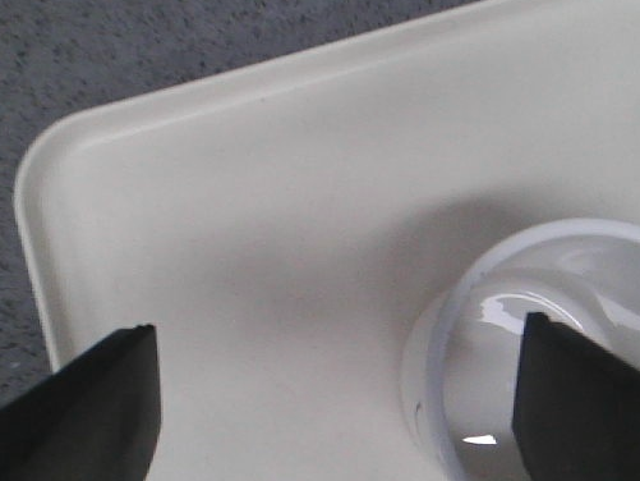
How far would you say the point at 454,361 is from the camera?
243mm

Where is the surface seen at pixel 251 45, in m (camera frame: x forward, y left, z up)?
(0.265, 0.029, 0.083)

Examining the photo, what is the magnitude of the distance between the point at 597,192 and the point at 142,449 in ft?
0.69

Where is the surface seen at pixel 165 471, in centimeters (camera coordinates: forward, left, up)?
(23.8, 5.7, -8.5)

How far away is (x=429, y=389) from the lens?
0.526ft

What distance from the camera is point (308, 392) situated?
0.24 m

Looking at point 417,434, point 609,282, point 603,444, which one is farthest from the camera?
point 417,434

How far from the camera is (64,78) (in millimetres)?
264

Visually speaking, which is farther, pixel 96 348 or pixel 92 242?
pixel 92 242

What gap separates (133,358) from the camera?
0.10 meters

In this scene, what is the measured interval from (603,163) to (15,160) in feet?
0.79

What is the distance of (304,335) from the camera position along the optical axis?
0.803ft

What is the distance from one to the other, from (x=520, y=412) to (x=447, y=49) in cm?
18.4

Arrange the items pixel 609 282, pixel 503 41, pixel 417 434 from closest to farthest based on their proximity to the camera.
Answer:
1. pixel 609 282
2. pixel 417 434
3. pixel 503 41

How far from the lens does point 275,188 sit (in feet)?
0.83

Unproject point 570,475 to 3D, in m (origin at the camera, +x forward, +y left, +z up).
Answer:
(0.096, -0.038, -0.036)

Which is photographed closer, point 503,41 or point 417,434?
point 417,434

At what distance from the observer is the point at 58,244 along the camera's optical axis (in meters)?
0.25

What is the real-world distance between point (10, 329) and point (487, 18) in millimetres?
227

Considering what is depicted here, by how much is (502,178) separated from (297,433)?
5.08 inches

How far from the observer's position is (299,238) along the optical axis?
0.823ft

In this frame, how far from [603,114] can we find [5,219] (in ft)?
0.81

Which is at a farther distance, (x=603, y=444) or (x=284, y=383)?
(x=284, y=383)
